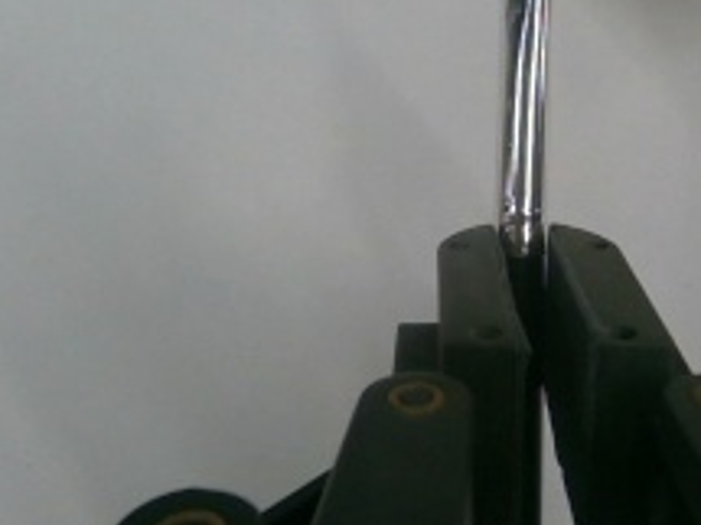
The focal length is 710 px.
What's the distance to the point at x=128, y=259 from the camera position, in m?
0.180
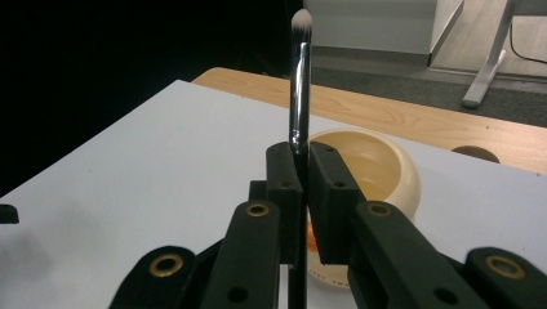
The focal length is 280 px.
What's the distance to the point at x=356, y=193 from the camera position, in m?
0.076
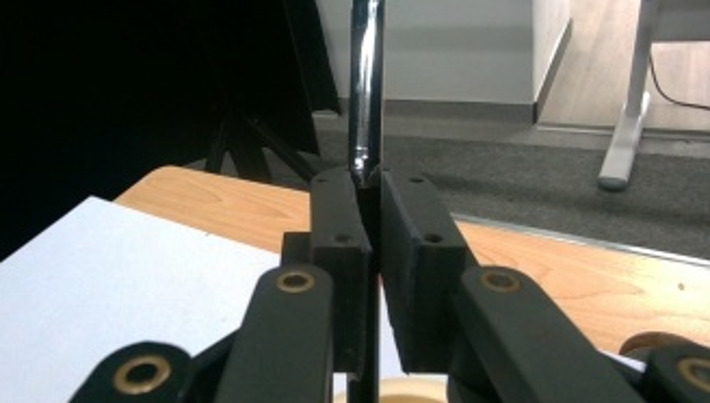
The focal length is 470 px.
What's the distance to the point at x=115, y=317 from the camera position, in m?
0.357
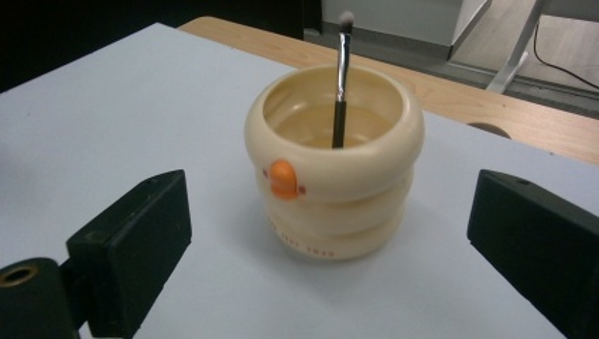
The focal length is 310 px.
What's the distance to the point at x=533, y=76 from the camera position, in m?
1.420
